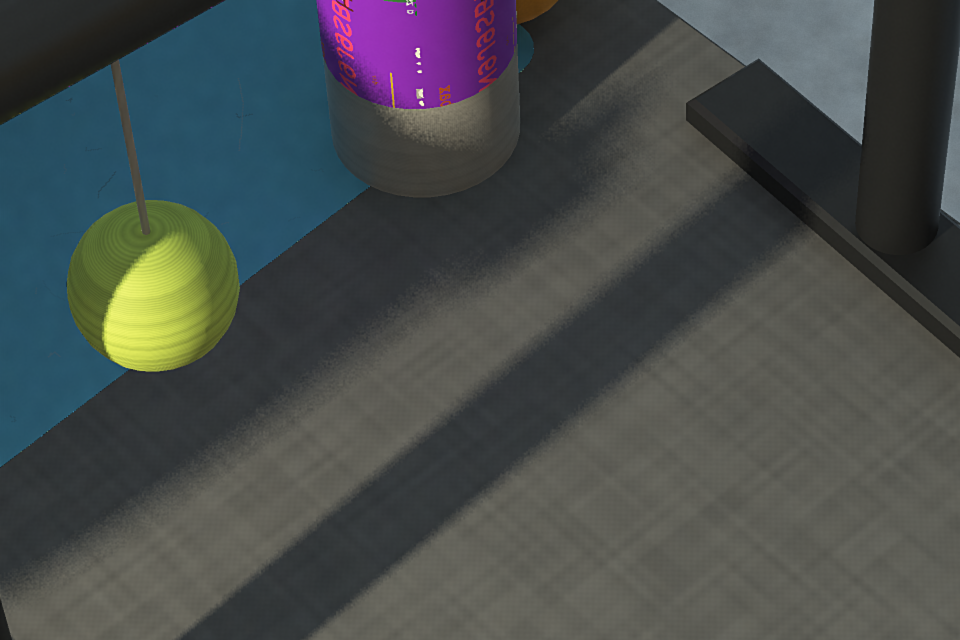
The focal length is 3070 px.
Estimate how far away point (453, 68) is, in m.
0.910
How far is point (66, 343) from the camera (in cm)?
92.0
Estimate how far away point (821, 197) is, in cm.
93.0
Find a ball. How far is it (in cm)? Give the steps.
Location: (153, 286)
Edge pixels: (68, 297), (237, 273)
Size in pixels = sqrt((237 - 68)^2 + (297 - 273)^2) = 171 px
Real size: about 3.9 cm
Distance from the camera = focal length * real size / size in pixels = 3070 * 3.9 / 171 = 70.0 cm
